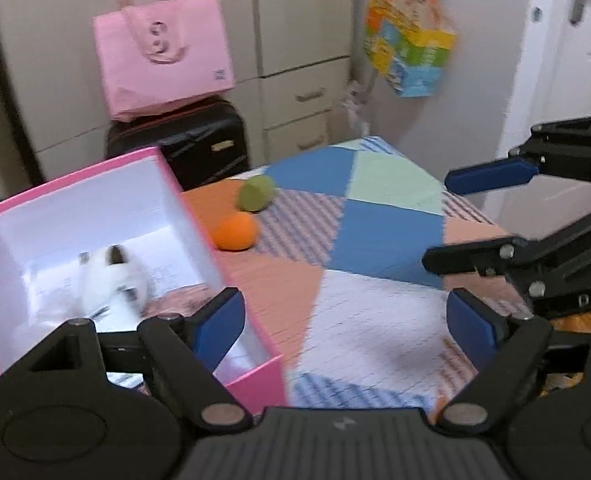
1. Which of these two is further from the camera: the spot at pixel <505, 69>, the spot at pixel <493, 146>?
the spot at pixel <493, 146>
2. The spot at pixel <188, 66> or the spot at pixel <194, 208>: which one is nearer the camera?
the spot at pixel <194, 208>
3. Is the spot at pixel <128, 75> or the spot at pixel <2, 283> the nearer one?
the spot at pixel <2, 283>
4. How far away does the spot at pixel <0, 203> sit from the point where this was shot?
about 347 mm
